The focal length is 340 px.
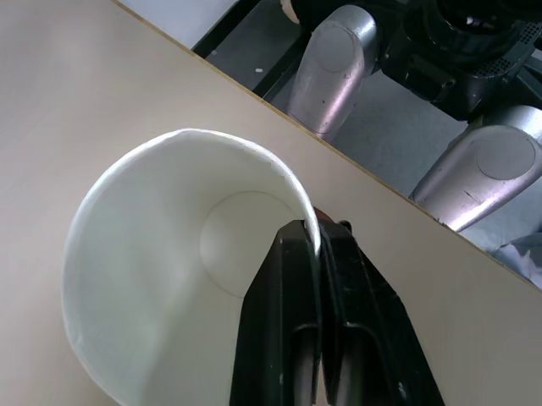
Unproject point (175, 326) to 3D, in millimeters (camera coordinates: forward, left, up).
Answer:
(119, 34, -44)

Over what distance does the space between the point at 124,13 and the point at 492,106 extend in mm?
387

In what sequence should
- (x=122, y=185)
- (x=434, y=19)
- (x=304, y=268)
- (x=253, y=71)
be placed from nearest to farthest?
(x=304, y=268) < (x=122, y=185) < (x=434, y=19) < (x=253, y=71)

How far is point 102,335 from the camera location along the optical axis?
8.9 cm

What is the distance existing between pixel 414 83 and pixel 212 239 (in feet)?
1.063

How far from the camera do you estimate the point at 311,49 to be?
0.405m

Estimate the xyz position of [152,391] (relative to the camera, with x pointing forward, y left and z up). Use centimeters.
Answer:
(9.0, 3.2, -5.1)

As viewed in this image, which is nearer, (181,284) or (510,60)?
(181,284)

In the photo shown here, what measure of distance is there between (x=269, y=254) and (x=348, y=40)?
0.366 metres

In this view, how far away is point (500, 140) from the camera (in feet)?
1.111

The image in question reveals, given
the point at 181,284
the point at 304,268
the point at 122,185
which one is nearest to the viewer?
the point at 304,268

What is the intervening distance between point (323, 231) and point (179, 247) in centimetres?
7.9

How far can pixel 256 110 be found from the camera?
28.6 cm

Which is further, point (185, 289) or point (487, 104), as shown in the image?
point (487, 104)

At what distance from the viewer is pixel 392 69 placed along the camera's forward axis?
0.382 meters

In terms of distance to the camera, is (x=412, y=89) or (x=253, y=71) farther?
(x=253, y=71)

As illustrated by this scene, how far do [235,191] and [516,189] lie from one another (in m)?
0.359

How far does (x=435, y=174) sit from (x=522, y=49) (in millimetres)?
149

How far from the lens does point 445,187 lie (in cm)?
39.3

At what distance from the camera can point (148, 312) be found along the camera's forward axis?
0.368 feet

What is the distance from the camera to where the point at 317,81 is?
416 millimetres

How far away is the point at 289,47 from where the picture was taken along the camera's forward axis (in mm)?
934

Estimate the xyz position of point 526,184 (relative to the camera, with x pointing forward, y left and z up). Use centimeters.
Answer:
(35.3, -27.4, 2.1)
